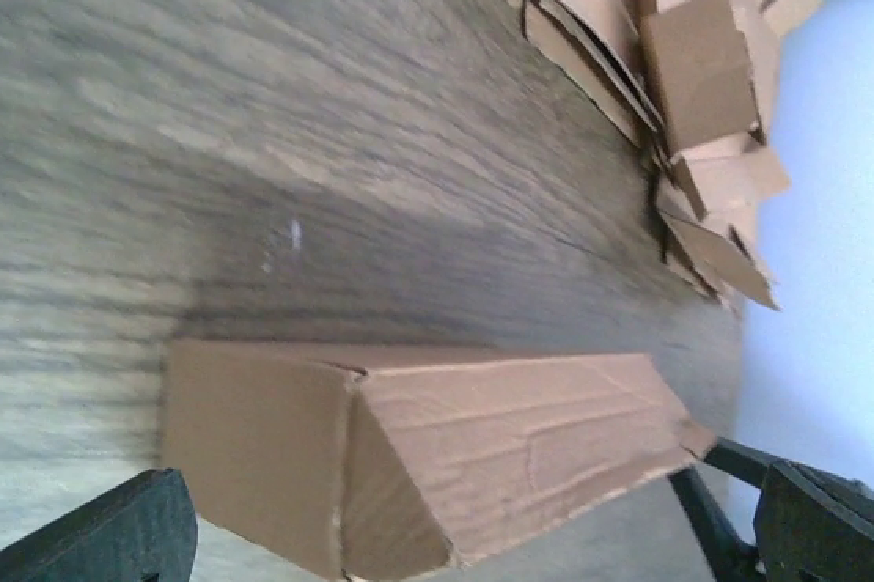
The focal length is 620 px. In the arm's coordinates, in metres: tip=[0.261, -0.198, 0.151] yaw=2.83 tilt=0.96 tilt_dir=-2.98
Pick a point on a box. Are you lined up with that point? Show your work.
Box: pixel (373, 464)
Spot straight below the gripper: (102, 380)
Gap right in the picture ~ 0.021 m
Gap up in the picture ~ -0.010 m
Picture right, in the arm's axes = (cos(yaw), sin(yaw)) = (cos(2.83), sin(2.83)) = (-0.952, 0.307)
Picture up, in the arm's axes = (-sin(yaw), cos(yaw)) = (-0.307, -0.952)
Move = gap right * picture right + gap up * picture up = 0.021 * (-0.952, 0.307) + (-0.010) * (-0.307, -0.952) = (-0.017, 0.016) m
New position = tip + move = (0.261, -0.198) + (-0.017, 0.016) = (0.244, -0.182) m
Distance to move = sqrt((-0.017)**2 + 0.016**2) = 0.023 m
Lined up (within 0.02 m)? 0.023 >= 0.02, so no
